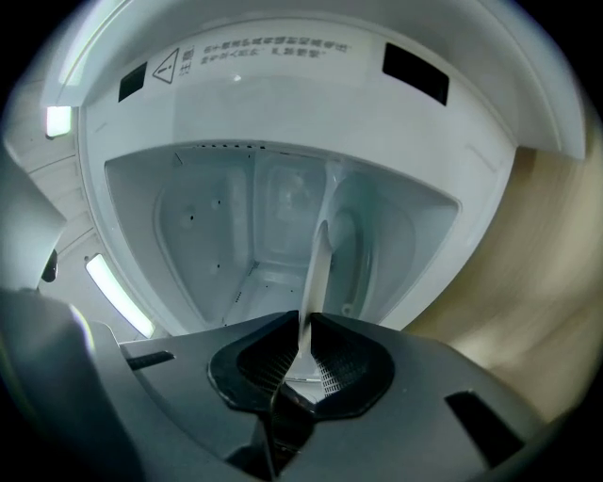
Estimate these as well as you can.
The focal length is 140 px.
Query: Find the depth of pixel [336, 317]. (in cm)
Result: 9 cm
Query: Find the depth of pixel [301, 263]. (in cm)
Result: 41 cm
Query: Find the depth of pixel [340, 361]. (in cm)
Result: 7 cm
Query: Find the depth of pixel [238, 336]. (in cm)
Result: 6 cm
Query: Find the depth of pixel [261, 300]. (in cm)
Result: 32 cm
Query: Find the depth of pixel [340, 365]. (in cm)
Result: 7 cm
